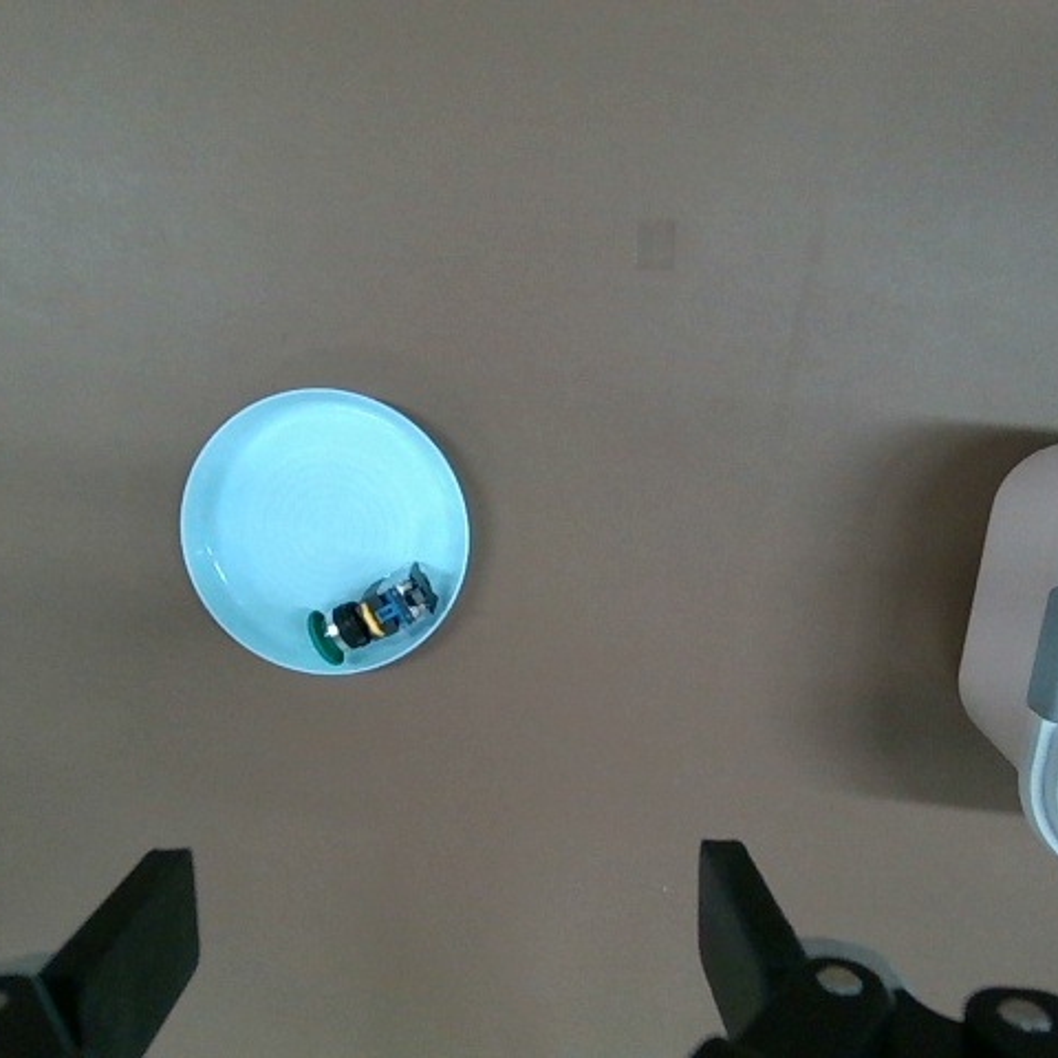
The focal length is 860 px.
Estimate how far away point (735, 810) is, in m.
0.581
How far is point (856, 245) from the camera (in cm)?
50.9
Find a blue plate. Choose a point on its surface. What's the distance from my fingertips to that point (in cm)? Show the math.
Where the fingertips would meet: at (453, 861), depth ≈ 16.4 cm
Blue plate: at (320, 490), depth ≈ 54.8 cm
Ahead = object depth − fingertip depth = 54.8 − 16.4 = 38.4 cm
Right of the fingertips ≈ -10.9 cm
Down from the fingertips ≈ -9.3 cm
Total distance = √(ahead² + right² + down²) = √(38.4² + (-10.9)² + (-9.3)²) = 41.0 cm
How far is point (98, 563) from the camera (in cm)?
56.7
